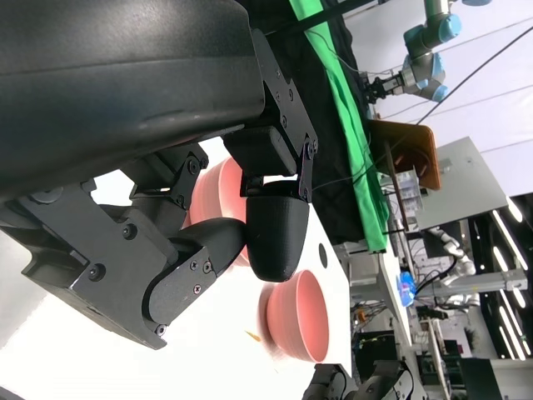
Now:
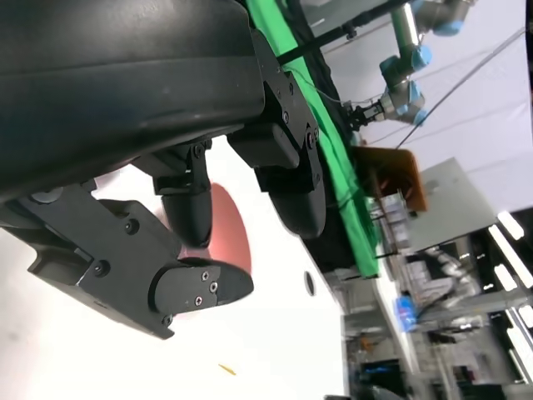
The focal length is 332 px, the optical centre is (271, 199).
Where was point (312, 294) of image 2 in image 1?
[325, 266]
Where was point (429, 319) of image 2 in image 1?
[427, 295]
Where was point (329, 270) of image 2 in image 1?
[337, 243]
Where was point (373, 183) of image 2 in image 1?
[388, 159]
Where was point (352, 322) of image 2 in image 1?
[353, 294]
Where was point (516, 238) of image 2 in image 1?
[519, 221]
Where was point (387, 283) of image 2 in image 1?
[392, 259]
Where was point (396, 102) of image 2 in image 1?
[418, 75]
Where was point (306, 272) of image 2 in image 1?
[321, 245]
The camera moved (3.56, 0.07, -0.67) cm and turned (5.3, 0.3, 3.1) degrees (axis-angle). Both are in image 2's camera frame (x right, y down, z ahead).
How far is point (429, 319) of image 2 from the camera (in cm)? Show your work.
Same point in image 1: (427, 295)
Lens distortion: small
Without the rotation = (427, 295) rotated by (-5.3, -0.3, -3.1) degrees = (436, 320)
Parallax in x = 436 - 429 = 7 px, too small to triangulate
Depth by eye ≈ 264.3 cm
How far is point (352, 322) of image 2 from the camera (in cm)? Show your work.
Same point in image 1: (353, 294)
Lens distortion: small
Without the rotation = (353, 294) rotated by (-5.3, -0.3, -3.1) degrees = (360, 323)
Parallax in x = 360 - 352 = 8 px, too small to triangulate
Depth by eye ≈ 156.1 cm
